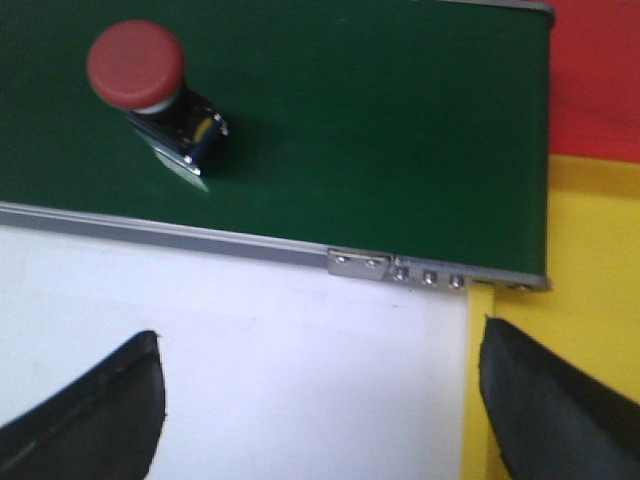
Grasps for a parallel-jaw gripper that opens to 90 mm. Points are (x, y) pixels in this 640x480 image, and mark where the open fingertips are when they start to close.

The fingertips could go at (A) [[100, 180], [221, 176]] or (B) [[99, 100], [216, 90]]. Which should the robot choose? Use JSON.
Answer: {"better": "B", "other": "misses"}

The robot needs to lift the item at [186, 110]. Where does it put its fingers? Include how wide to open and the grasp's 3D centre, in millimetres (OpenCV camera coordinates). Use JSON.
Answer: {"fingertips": [[101, 135], [217, 65]], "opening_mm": 60, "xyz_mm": [-70, -58, 222]}

